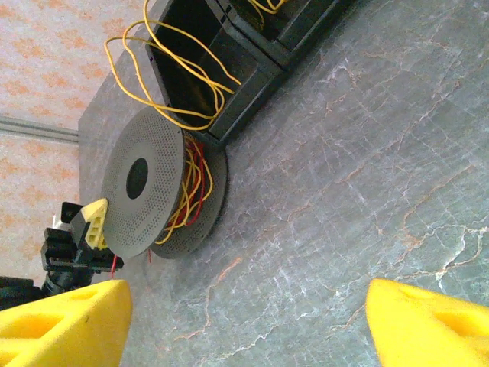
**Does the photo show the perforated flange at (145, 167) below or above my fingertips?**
above

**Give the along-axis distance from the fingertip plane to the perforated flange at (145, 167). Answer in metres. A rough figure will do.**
0.29 meters

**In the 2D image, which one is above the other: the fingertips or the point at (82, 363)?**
the fingertips

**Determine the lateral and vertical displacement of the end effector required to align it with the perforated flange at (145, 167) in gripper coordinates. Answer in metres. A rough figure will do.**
0.13 meters to the left, 0.08 meters down

